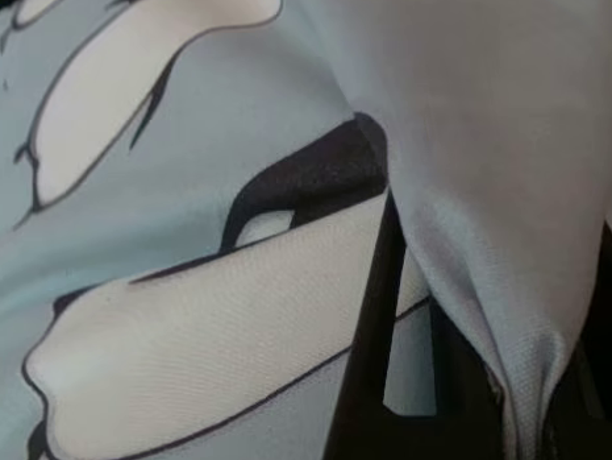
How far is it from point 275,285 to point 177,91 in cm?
6.8

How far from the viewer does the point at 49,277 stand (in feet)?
0.584

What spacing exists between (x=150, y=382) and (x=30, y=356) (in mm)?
36

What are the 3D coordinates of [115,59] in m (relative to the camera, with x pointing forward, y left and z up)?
(0.209, 0.045, 0.041)

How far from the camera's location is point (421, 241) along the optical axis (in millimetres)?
105

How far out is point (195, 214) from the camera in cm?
15.4

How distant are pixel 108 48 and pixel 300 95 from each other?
0.273 feet

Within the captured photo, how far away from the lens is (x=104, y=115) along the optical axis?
199mm

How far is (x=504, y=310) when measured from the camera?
92 millimetres

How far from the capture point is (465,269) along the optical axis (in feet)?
0.326

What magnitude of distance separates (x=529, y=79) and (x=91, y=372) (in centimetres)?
8.5

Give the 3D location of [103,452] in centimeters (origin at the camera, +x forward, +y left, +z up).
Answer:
(13.1, 2.9, -3.3)

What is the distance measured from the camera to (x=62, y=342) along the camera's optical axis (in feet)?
0.507

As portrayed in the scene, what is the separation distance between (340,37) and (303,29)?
2.2cm

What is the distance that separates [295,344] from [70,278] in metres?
0.068

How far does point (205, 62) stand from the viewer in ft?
0.581

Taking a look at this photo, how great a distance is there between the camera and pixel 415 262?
107 mm

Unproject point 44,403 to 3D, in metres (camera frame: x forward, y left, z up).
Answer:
(0.149, 0.043, -0.029)
